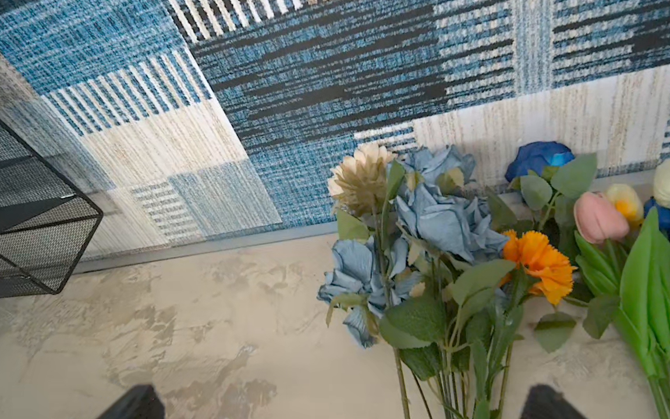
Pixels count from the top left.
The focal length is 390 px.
Measure the straight-line distance from point (573, 107) to point (38, 73).
A) 321 mm
B) 1117 mm
C) 172 mm
D) 599 mm
D)
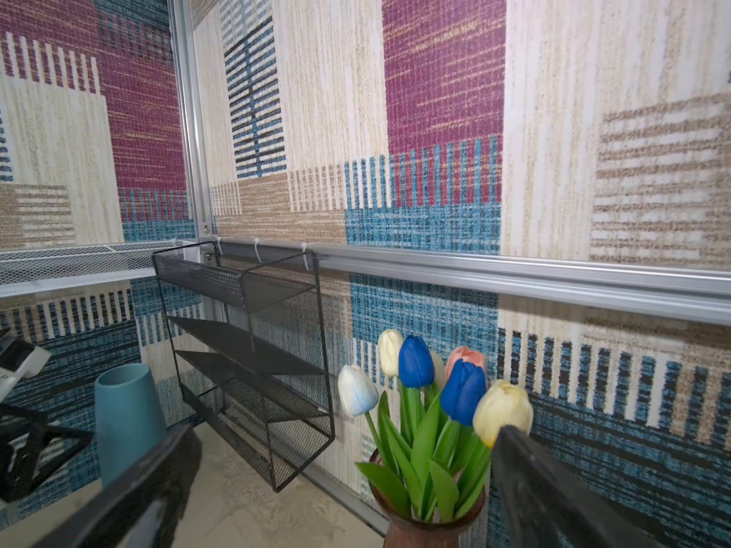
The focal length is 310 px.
Measure the straight-line distance from point (347, 51) to point (435, 213).
A) 227 mm
B) 152 mm
A)
